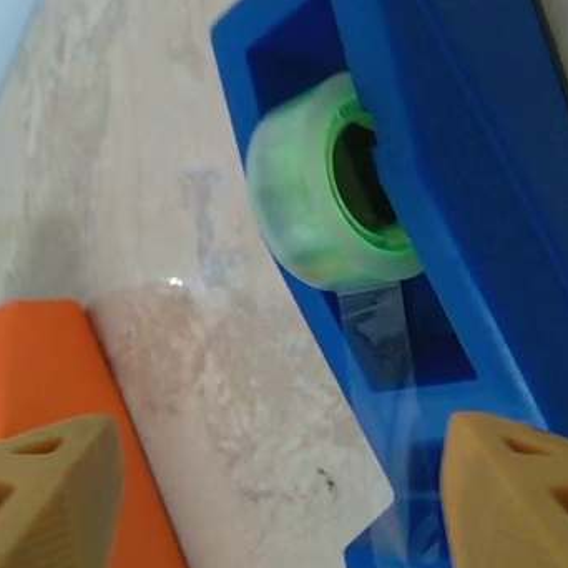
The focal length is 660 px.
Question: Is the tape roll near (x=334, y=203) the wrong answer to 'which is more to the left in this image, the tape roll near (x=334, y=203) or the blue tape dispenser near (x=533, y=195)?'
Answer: no

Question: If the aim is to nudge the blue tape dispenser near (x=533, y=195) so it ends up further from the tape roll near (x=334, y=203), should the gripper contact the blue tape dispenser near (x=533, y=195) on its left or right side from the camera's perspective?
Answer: left

